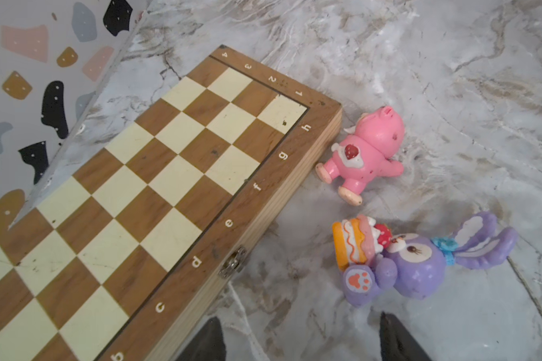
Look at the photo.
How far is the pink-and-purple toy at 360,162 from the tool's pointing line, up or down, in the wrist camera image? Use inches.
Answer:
Up 0.8 inches.
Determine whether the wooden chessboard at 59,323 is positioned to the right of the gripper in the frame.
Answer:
No.
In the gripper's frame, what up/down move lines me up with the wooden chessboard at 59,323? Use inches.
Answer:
Down 1.3 inches.
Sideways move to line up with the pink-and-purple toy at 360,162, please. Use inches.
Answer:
Right 1.4 inches.
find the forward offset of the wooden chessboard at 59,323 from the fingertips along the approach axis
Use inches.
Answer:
1.1 inches.
